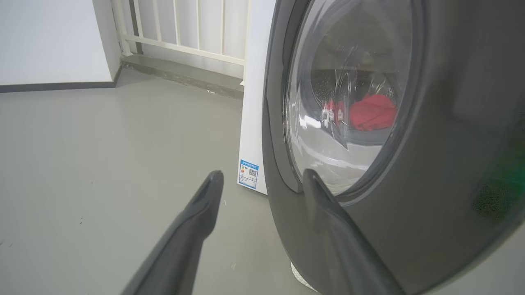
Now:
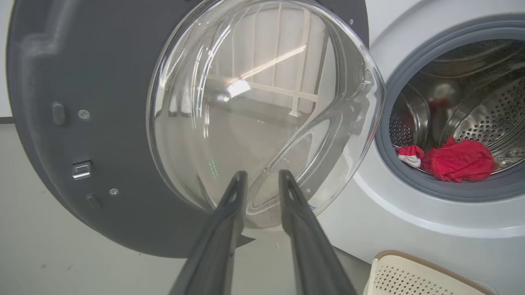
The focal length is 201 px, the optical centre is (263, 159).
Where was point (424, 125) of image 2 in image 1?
[354, 89]
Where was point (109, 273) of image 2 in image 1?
[49, 245]
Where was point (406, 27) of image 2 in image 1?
out of view
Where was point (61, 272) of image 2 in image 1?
out of view
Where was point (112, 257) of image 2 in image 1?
[51, 230]
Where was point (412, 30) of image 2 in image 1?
out of view
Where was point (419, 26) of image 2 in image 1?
out of view
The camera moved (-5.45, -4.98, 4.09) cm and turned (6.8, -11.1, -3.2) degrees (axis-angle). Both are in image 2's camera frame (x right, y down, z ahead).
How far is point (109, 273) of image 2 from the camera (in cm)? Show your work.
Match in image 1: (49, 245)
Lens distortion: too large to triangulate
Estimated depth: about 53.9 cm
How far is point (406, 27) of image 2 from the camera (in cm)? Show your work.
Match in image 1: out of view, so can't triangulate
Estimated depth: about 35.2 cm
